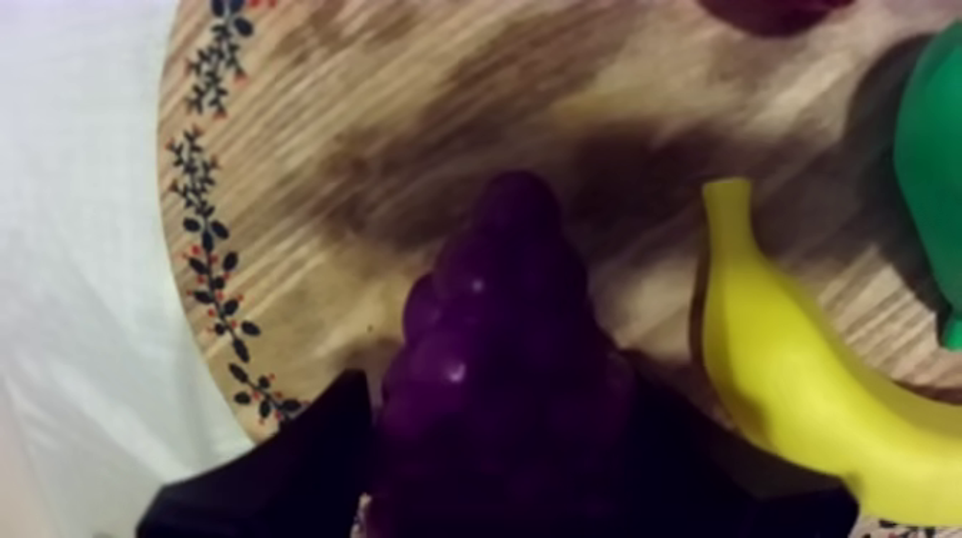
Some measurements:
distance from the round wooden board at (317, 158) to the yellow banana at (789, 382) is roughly 5.6 in
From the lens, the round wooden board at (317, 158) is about 6.2 in away.
